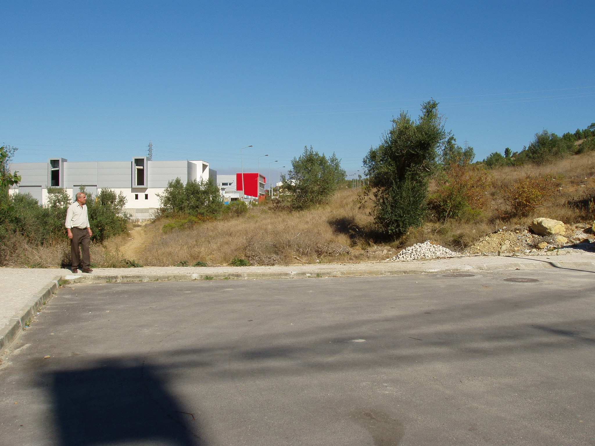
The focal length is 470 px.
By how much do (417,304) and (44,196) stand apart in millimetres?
70936

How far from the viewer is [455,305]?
803 cm

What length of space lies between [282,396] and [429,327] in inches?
119

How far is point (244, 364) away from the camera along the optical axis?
512 cm

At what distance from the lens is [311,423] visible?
3746mm

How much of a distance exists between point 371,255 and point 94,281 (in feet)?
36.5

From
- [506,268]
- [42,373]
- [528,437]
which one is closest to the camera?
[528,437]

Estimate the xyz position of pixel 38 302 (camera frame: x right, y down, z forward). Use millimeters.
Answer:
(-4343, 1341, 7926)

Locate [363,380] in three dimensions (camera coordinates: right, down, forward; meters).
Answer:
(0.64, 1.54, 4.62)

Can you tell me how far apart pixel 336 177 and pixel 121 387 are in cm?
4001

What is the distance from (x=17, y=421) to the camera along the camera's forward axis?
385 cm

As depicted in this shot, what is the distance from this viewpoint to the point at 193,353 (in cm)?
552

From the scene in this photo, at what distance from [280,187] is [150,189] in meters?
29.3

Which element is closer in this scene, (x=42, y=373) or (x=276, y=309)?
(x=42, y=373)

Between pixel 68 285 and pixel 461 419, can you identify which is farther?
pixel 68 285

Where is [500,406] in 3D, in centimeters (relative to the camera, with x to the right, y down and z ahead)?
(172, 156, 402)

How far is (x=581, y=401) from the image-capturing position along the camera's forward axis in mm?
4125

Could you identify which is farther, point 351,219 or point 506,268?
point 351,219

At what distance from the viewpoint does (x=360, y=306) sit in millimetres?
8039

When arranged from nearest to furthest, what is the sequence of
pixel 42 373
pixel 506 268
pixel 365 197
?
pixel 42 373 < pixel 506 268 < pixel 365 197

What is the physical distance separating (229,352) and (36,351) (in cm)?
237

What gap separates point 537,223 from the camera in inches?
711

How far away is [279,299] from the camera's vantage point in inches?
344
